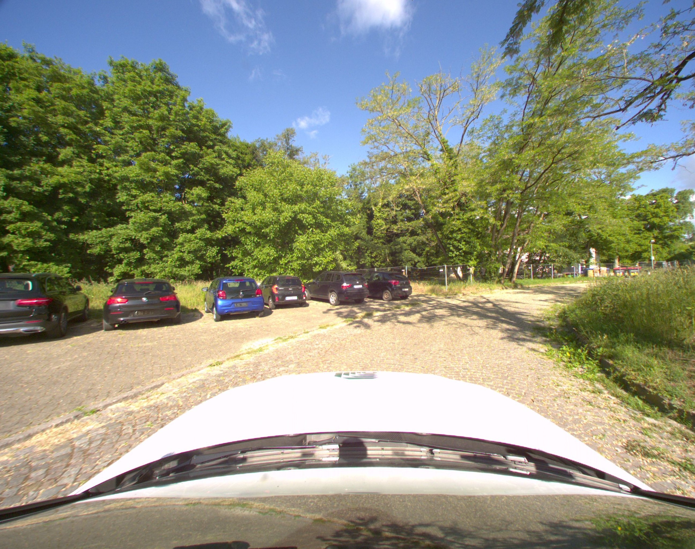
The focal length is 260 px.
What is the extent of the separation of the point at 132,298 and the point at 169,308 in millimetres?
917

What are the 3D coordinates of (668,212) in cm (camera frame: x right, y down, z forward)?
(7104, -1337, 5851)

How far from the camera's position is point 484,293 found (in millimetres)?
18242

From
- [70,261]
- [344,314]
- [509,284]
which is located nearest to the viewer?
[344,314]

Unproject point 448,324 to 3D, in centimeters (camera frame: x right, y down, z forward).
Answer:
(282, 149, 759)

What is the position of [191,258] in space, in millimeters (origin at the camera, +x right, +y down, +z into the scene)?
(-11504, -988, 18556)

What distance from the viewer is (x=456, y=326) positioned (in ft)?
24.0

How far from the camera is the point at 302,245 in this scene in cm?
1788

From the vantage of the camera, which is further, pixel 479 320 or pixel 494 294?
pixel 494 294

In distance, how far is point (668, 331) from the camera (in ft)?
14.4

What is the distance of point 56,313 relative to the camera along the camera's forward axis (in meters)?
6.04

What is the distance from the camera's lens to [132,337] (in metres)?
6.59

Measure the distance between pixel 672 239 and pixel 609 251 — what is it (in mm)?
39320

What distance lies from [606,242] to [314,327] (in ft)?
161

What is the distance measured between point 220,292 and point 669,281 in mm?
11520

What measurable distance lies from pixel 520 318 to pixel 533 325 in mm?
918

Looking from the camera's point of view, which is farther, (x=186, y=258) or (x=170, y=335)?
(x=186, y=258)

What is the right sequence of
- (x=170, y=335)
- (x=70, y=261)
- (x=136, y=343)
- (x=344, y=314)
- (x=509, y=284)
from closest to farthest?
1. (x=136, y=343)
2. (x=170, y=335)
3. (x=344, y=314)
4. (x=70, y=261)
5. (x=509, y=284)

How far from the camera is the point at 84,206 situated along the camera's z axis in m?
19.3

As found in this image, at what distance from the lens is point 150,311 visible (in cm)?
740

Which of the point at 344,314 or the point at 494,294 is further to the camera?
the point at 494,294

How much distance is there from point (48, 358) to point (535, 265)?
36987 mm

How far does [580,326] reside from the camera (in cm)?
553
